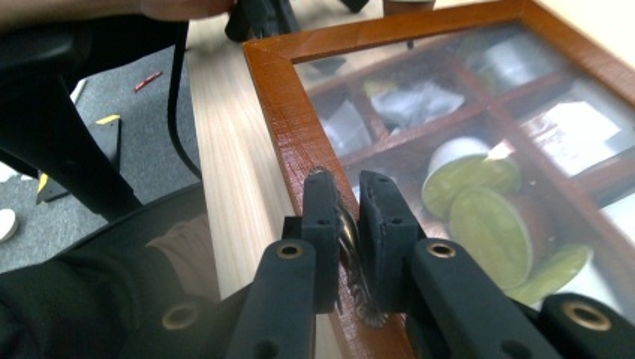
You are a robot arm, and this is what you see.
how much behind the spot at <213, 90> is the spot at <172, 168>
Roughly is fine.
35 inches.

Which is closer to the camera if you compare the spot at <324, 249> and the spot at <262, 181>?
The spot at <324, 249>.

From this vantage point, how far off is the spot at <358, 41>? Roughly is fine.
9 inches.

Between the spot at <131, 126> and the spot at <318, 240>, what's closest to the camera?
The spot at <318, 240>.

